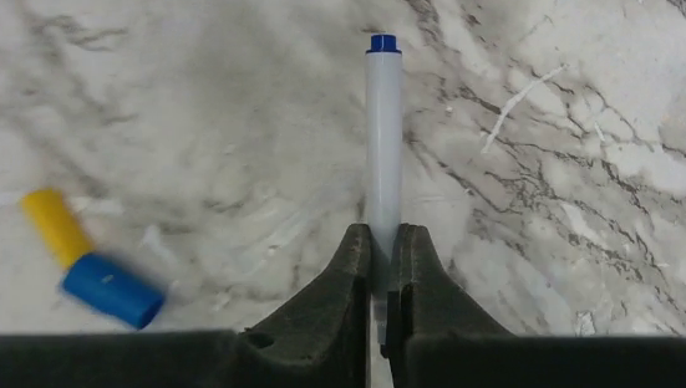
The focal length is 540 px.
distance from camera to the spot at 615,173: 17.9 centimeters
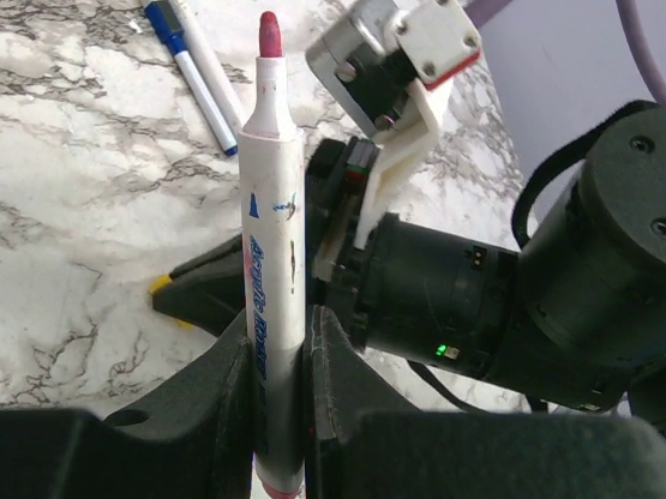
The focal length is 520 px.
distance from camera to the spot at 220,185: 32.8 centimeters
